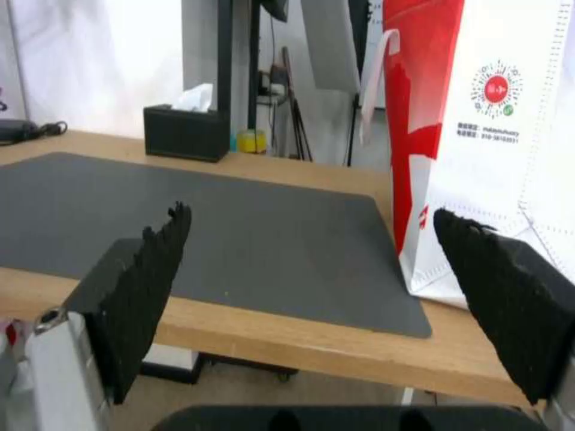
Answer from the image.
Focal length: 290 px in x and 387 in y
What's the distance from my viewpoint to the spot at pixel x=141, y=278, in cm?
8.7 centimetres.

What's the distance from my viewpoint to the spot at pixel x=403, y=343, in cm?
31.1 centimetres.

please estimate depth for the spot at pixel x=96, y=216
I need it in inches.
18.2 inches.

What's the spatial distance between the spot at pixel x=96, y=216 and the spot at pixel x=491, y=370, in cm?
55.8 centimetres.

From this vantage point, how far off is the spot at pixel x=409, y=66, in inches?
14.3 inches.

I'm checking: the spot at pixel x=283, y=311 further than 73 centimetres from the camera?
No.

